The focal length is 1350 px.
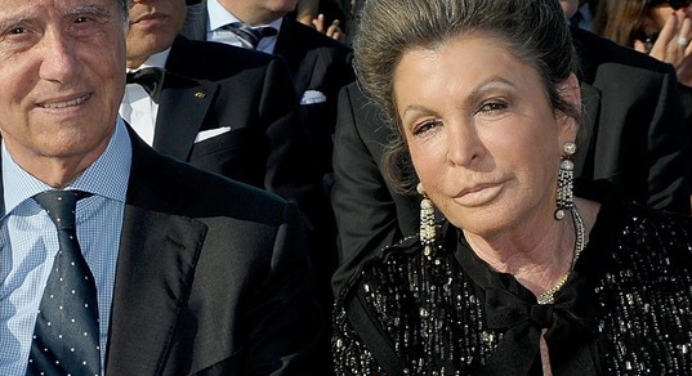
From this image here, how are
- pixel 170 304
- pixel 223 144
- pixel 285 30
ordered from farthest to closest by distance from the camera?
1. pixel 285 30
2. pixel 223 144
3. pixel 170 304

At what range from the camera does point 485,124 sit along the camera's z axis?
250 cm

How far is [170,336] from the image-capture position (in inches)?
96.6

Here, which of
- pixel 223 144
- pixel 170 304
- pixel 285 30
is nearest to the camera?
pixel 170 304

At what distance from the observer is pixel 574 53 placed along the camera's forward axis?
8.74 ft

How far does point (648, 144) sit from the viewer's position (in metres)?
3.52

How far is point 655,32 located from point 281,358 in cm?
312

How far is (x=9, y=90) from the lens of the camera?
101 inches

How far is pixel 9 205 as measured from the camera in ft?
8.60

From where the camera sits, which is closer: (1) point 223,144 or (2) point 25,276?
(2) point 25,276

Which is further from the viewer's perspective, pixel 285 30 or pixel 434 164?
pixel 285 30

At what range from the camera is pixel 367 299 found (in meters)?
2.64

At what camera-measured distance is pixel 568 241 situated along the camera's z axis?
2709 millimetres

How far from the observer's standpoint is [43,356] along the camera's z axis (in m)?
2.48

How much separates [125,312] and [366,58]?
69cm

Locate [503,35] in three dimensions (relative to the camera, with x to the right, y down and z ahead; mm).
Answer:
(295, -286, 2540)

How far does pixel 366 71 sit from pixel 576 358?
69cm

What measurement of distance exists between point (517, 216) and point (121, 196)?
762mm

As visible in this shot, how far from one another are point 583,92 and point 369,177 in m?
0.64

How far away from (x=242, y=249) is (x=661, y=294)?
0.82 meters

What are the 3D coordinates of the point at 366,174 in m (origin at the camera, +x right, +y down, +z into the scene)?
(0.06, -0.04, 3.72)

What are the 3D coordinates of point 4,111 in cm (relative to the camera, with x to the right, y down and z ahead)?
(-66, -15, 258)

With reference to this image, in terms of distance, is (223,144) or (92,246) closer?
(92,246)
